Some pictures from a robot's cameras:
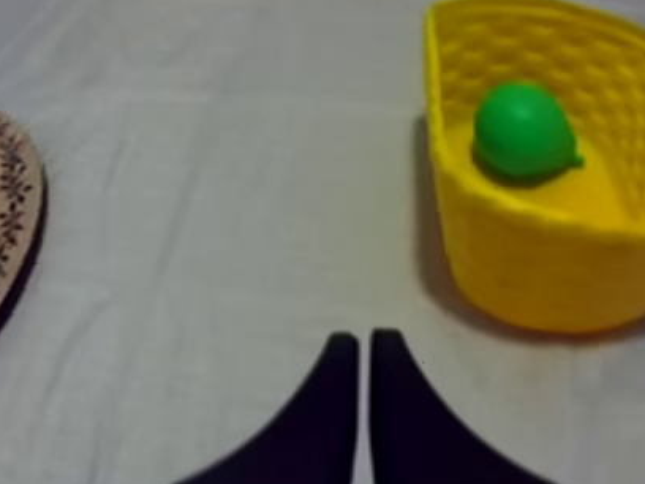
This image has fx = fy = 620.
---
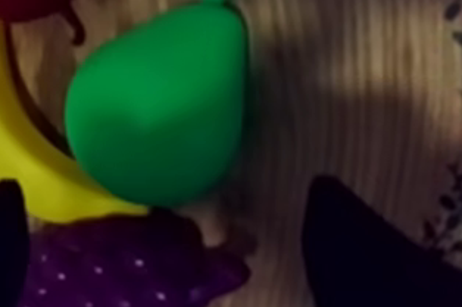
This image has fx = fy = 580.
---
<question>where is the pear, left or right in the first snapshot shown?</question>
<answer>Right</answer>
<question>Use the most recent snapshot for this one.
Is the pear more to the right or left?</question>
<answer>Left</answer>
